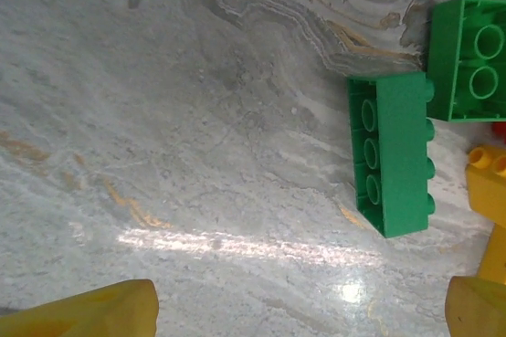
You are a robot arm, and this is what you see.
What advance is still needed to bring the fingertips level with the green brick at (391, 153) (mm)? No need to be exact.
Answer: 55
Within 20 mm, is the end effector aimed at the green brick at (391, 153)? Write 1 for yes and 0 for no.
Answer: 0
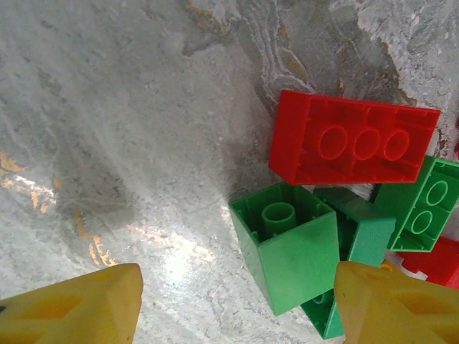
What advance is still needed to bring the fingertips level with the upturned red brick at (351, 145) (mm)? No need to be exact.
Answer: 32
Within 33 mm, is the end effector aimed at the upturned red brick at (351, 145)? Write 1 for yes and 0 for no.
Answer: 0
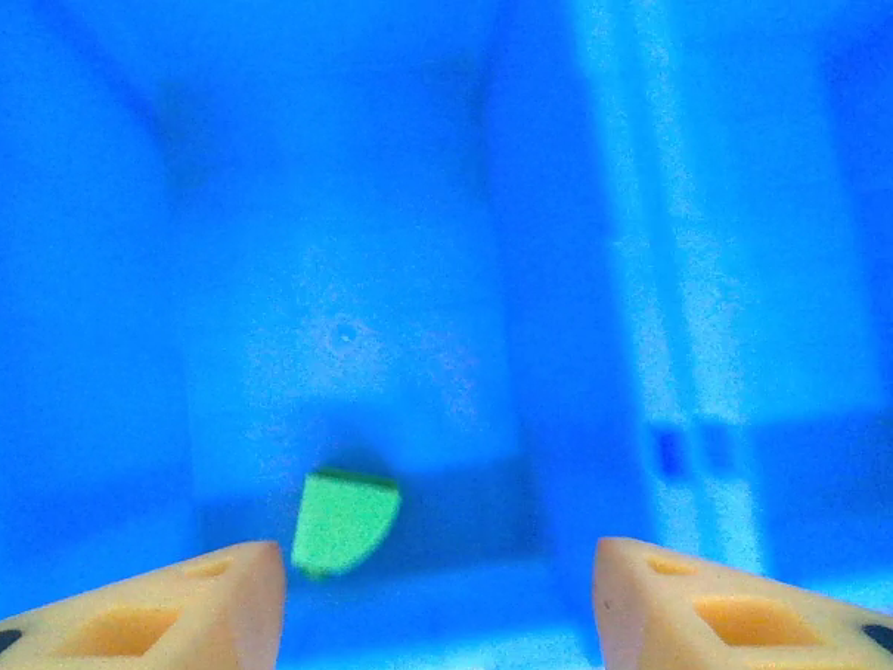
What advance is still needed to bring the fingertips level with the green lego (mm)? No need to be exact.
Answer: 78
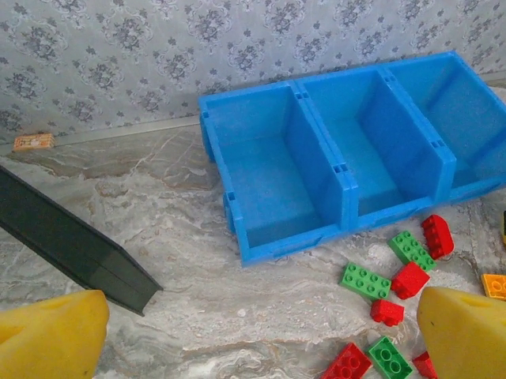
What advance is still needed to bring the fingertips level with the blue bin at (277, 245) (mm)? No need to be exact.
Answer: 268
